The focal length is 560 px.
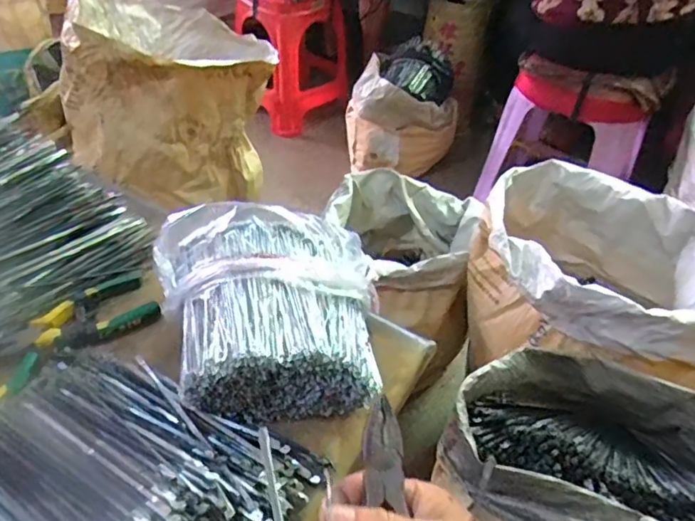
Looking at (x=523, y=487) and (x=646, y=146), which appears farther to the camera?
(x=646, y=146)

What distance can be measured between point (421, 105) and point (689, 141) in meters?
0.72

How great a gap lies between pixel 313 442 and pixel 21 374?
275 mm

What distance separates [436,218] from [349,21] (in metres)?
1.30

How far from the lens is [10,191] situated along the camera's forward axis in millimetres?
594

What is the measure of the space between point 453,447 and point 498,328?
0.869 ft

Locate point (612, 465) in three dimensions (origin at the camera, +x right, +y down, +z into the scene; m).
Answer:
(0.283, 0.219, 0.598)

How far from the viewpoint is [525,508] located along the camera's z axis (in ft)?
1.78

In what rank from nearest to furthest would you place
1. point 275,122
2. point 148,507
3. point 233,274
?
point 148,507 < point 233,274 < point 275,122

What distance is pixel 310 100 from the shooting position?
2.12 meters

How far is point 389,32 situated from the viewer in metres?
2.17

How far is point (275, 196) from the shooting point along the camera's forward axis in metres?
1.88

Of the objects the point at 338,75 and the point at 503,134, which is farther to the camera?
the point at 338,75

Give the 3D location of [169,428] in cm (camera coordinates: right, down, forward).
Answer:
(-13.8, 13.0, 43.3)

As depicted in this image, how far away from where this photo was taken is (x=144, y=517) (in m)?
0.37

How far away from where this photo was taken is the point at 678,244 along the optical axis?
93.5cm

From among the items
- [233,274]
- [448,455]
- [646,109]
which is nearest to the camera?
[233,274]

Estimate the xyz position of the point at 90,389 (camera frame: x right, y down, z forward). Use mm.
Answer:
(-211, 106, 460)

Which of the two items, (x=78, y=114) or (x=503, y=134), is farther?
(x=503, y=134)

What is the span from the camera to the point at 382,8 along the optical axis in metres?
2.05

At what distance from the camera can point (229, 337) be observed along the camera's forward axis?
46.1 centimetres

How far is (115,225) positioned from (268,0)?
4.461 feet

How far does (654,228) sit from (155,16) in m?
1.05
